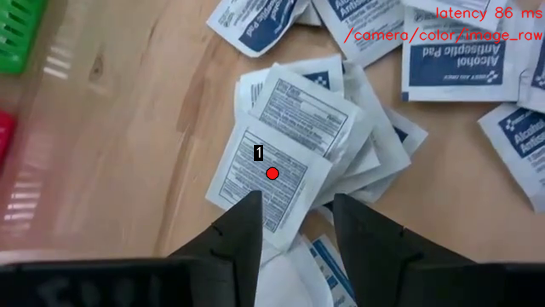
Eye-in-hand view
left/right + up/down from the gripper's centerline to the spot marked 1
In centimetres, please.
left 1.1; up 0.5
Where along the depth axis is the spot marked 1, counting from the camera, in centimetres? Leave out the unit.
12.6
